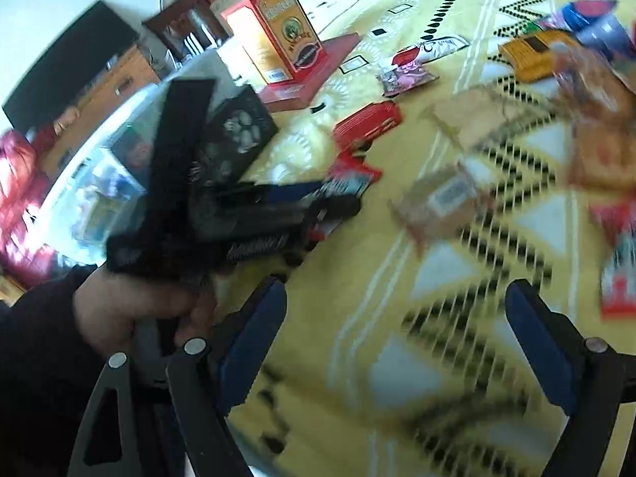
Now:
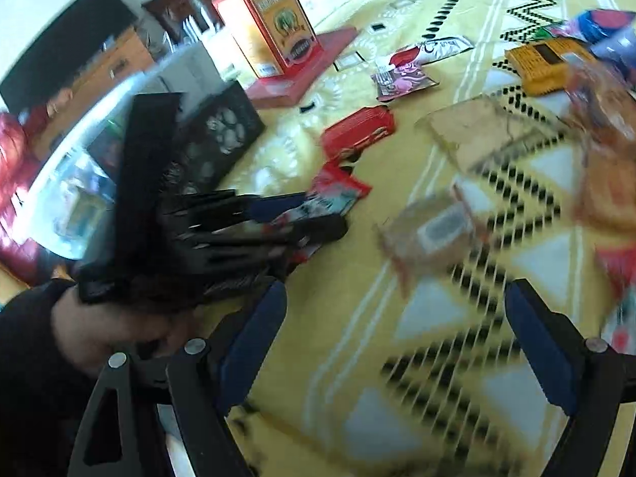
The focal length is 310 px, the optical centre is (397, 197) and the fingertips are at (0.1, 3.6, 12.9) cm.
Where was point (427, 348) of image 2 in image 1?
[442, 301]
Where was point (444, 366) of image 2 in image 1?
[459, 315]
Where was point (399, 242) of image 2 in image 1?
[411, 212]
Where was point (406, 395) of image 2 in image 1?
[426, 342]
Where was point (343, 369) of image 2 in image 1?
[366, 326]
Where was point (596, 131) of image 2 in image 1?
[583, 106]
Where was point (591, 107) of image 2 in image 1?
[576, 86]
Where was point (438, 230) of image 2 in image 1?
[446, 196]
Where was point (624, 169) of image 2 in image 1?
[609, 136]
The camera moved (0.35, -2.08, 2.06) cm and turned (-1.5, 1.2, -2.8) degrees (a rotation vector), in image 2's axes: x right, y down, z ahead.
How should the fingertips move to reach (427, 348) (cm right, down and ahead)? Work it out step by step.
In image 1: (442, 301)
Lens distortion: too large to triangulate
Depth ≈ 13.2 cm
Right of the camera ≈ 1.4 cm
Down from the camera ≈ 7.0 cm
From the fingertips = (right, down, depth) - fingertips = (1.4, 7.0, 13.2) - (0.1, 3.6, 12.9) = (1.3, 3.4, 0.3) cm
Between the fingers? no
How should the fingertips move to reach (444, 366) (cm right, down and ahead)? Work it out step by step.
In image 1: (459, 315)
Lens distortion: too large to triangulate
Depth ≈ 12.3 cm
Right of the camera ≈ 2.1 cm
Down from the camera ≈ 7.5 cm
From the fingertips = (right, down, depth) - fingertips = (2.1, 7.5, 12.3) - (0.1, 3.6, 12.9) = (2.0, 3.9, -0.6) cm
Between the fingers? no
